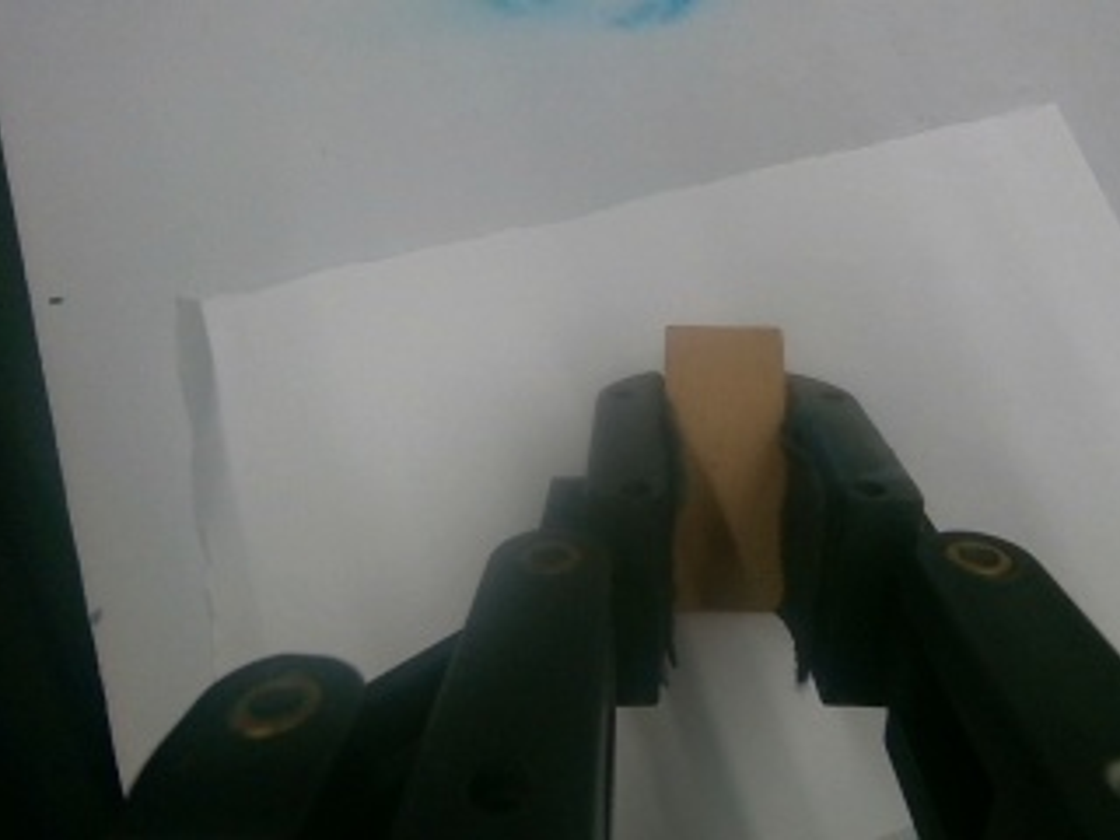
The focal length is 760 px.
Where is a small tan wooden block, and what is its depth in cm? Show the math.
Pixel: (722, 365)
Endpoints: (726, 327), (726, 610)
Apparent span = 610 − 327 = 283 px
Real span ≈ 3.5 cm
Distance from the camera = focal length × real span ÷ apparent span = 760 × 3.5 ÷ 283 = 9.4 cm
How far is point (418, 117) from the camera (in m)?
0.129
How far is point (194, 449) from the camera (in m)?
0.112
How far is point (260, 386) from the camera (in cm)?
11.5
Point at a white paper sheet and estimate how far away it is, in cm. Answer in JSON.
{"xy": [929, 253], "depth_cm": 12.6}
